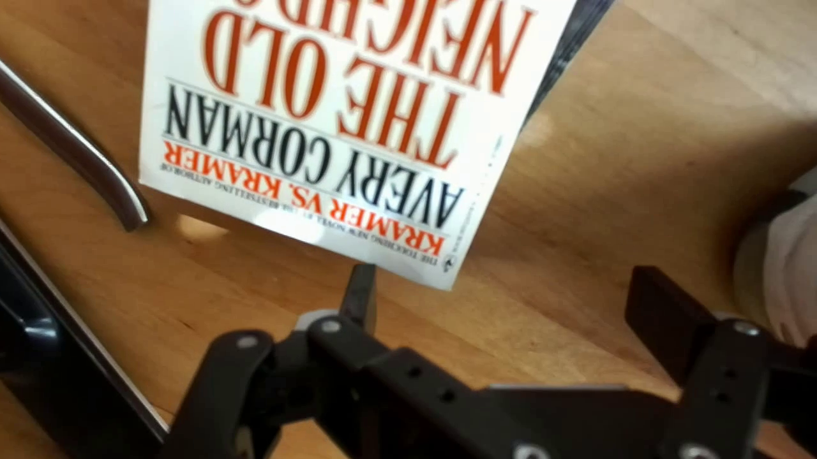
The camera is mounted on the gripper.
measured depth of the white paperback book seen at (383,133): 13.3 cm
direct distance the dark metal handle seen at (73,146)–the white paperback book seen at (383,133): 15.0 cm
